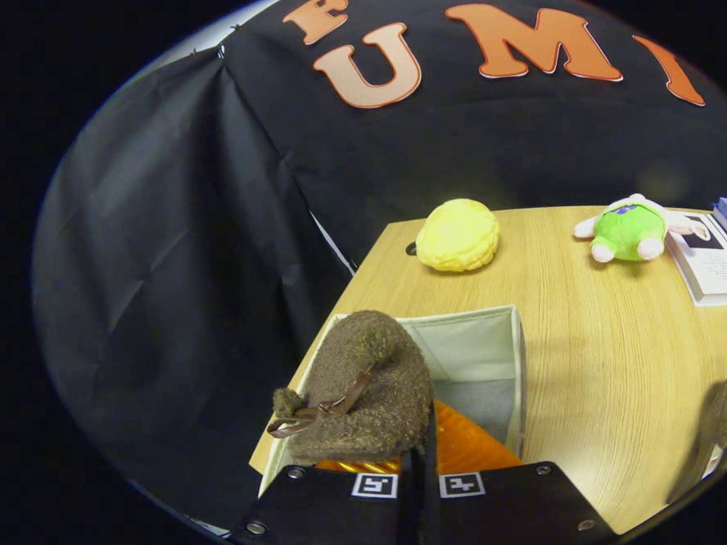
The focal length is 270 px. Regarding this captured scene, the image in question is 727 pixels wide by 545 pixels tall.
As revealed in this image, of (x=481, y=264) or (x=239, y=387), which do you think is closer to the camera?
(x=481, y=264)

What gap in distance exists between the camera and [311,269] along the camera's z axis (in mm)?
959

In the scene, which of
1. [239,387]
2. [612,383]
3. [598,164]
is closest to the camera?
[612,383]

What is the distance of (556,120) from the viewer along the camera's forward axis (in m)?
0.40

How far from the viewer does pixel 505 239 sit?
0.50 m

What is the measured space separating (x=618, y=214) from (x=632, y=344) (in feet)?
0.76

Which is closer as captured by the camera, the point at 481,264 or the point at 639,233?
the point at 639,233

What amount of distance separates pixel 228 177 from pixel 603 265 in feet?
3.39

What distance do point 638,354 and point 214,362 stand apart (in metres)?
0.95

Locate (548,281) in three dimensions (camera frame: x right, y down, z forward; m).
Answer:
(0.301, 0.013, 0.367)

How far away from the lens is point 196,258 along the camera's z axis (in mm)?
683

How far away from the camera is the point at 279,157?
0.87 m

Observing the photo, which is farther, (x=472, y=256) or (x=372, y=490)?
(x=472, y=256)

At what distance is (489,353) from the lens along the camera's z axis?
0.774 ft

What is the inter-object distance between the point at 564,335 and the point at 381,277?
1.323 feet

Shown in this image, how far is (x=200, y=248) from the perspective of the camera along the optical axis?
69.2 cm

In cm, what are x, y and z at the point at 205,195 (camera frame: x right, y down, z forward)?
(-51.1, -27.7, 70.6)

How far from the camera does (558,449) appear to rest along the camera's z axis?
0.559ft

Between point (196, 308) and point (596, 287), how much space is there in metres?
0.93

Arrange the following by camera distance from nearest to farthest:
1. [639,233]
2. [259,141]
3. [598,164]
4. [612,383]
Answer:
[612,383] < [639,233] < [598,164] < [259,141]

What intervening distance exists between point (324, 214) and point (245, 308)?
500 millimetres

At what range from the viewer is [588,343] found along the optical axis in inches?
9.91

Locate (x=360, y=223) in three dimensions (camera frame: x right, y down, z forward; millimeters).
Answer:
(-15, -207, 988)
